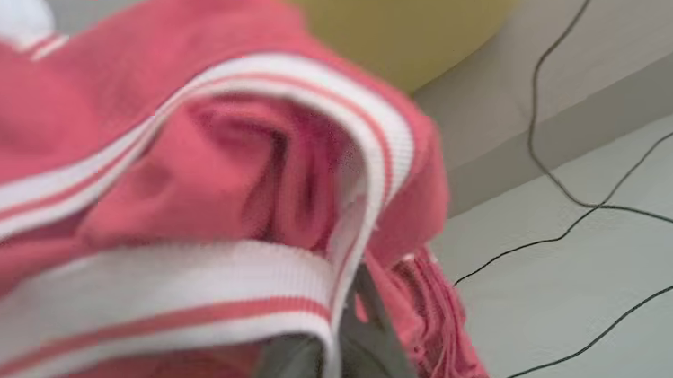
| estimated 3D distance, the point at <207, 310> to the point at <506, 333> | 932 mm |
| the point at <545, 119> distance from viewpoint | 702 mm |
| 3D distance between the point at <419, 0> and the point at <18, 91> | 585 mm |
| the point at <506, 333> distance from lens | 890 mm |
